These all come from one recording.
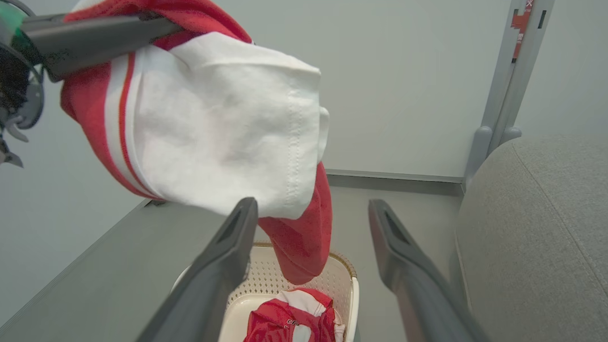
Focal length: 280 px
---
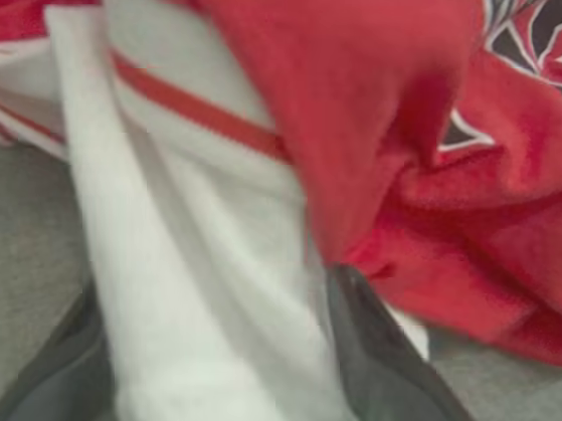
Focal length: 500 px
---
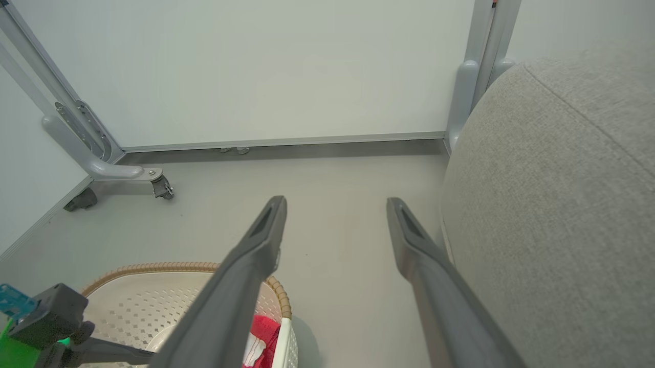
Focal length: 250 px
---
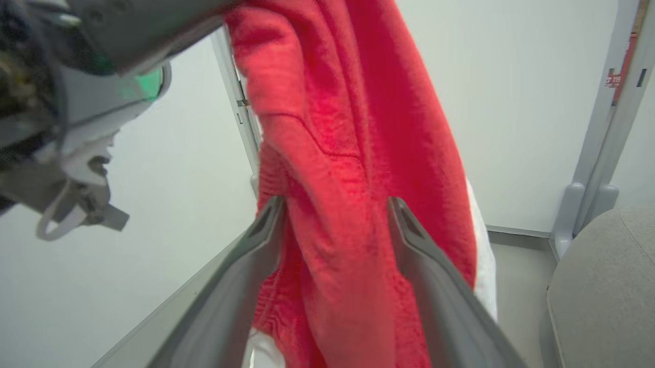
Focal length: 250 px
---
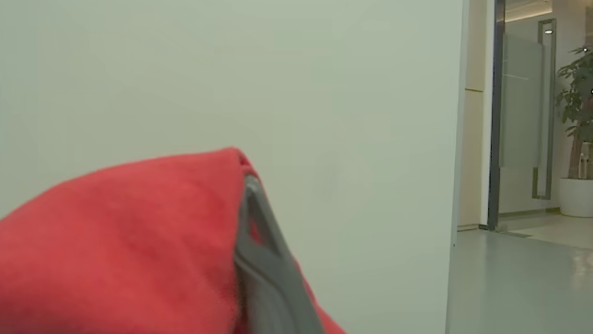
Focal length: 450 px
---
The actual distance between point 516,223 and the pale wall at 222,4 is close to 370.7 cm.
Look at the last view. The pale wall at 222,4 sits 69.9 cm from the camera.
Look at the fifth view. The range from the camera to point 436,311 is 111.4 cm.
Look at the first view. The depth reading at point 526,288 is 29.3 cm.
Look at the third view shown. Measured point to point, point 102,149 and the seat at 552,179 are 98.9 cm apart.
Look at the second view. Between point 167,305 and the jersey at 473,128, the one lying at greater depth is the jersey at 473,128.
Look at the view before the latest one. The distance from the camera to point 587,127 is 54.6 cm.
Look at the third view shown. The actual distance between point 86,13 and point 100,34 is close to 4.3 cm.
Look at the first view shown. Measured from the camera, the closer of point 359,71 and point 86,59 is point 86,59.
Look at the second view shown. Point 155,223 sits 8.4 cm from the camera.
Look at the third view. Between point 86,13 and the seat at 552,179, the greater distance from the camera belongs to point 86,13.
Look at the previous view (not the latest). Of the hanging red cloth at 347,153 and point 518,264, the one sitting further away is point 518,264.
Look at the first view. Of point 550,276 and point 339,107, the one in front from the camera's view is point 550,276.
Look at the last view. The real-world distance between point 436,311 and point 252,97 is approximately 69.3 cm.
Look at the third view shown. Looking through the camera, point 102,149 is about 71.9 cm away.
